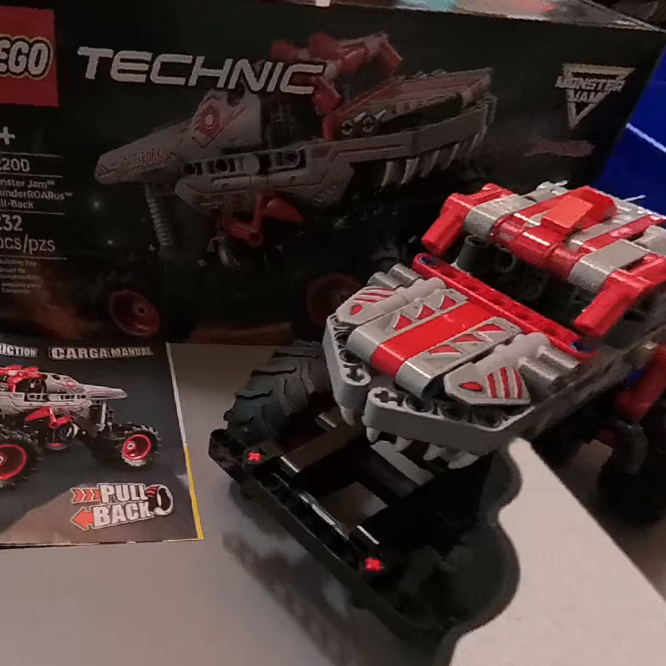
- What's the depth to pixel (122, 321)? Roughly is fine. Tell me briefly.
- The range from the camera to pixel (122, 321) is 30 centimeters.
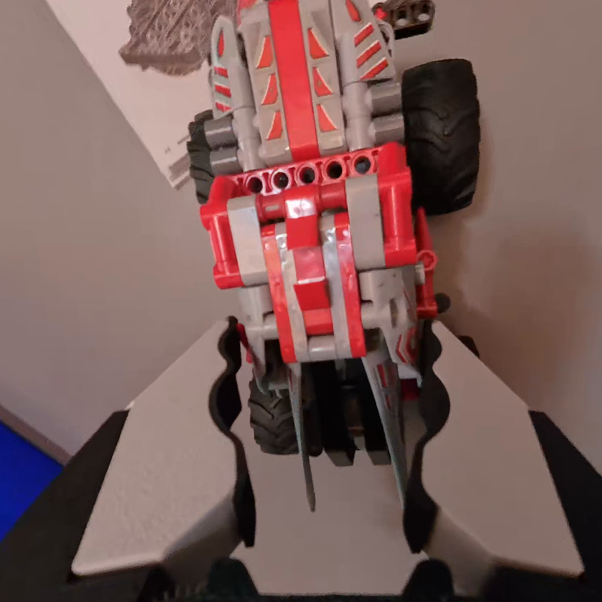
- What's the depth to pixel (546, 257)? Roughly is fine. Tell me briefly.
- The range from the camera to pixel (546, 257) is 20 centimeters.
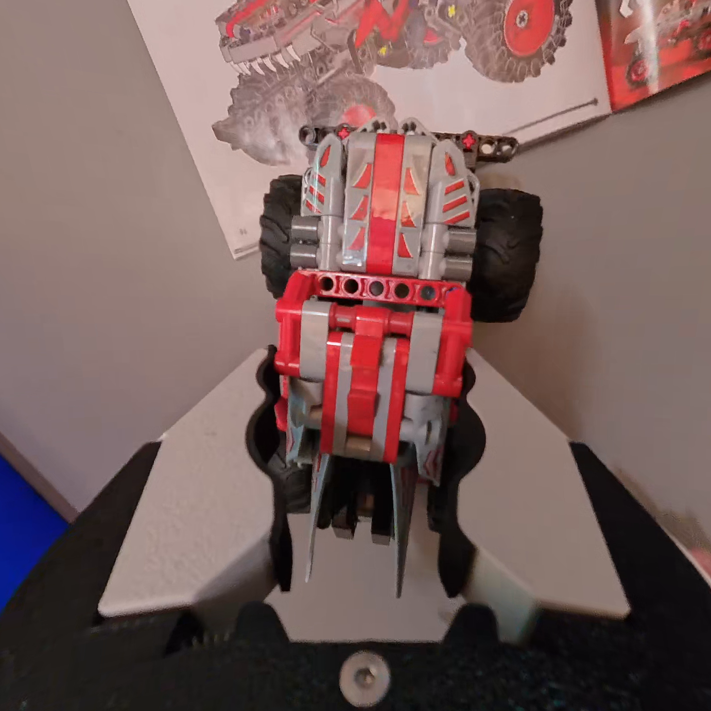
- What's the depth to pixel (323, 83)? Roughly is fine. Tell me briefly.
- The range from the camera to pixel (323, 83) is 21 centimeters.
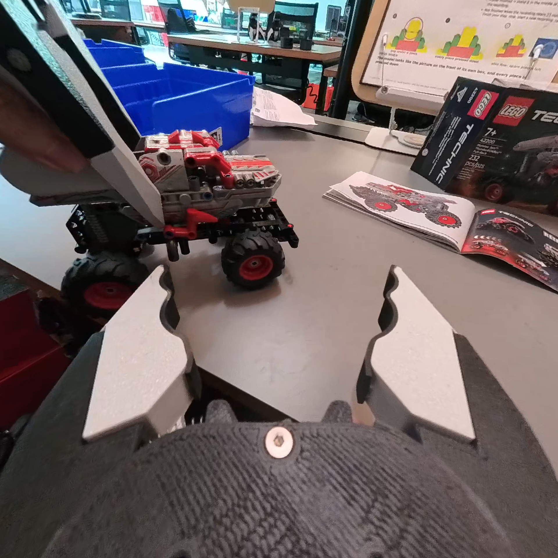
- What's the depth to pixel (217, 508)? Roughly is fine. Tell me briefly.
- The range from the camera to pixel (217, 508) is 4 centimeters.
